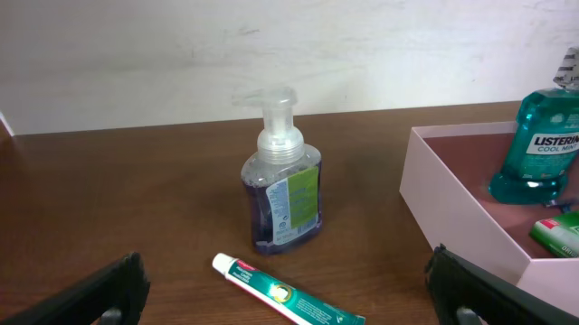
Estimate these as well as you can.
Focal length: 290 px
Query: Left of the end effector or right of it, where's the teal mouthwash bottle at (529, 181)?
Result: right
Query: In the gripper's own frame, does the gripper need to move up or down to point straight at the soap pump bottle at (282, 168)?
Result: down
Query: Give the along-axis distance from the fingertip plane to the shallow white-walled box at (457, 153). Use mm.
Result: 248
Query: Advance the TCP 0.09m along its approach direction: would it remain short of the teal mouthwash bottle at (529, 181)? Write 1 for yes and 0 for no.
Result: 1
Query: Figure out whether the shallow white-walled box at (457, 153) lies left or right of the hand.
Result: right
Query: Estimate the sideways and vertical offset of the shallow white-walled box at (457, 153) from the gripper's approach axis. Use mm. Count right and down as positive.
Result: (199, 70)
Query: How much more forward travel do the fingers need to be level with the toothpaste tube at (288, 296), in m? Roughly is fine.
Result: 0.10
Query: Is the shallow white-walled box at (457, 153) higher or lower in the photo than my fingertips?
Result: higher
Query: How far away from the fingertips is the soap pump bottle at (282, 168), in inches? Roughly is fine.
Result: 6
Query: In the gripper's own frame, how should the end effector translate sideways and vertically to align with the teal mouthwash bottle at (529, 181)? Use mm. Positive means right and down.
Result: (271, 92)
